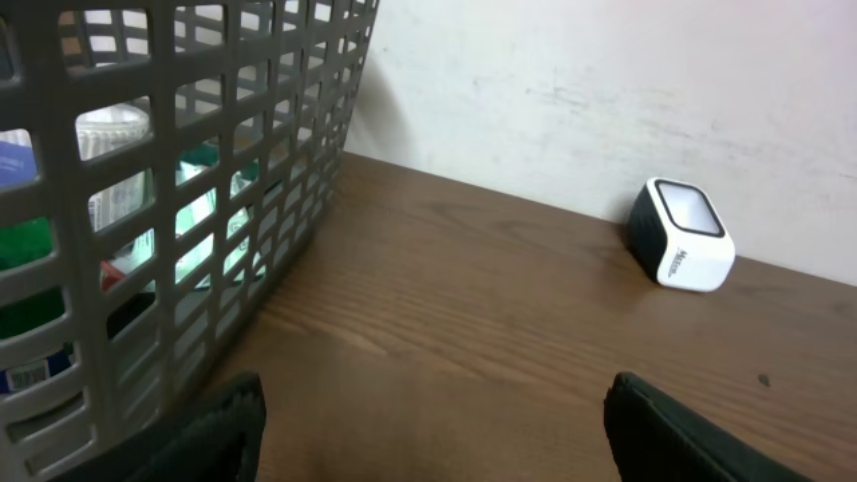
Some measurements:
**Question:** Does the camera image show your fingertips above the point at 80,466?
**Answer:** Yes.

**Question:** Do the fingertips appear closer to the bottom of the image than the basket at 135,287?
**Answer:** Yes.

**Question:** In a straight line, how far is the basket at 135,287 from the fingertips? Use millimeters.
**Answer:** 114 mm away.

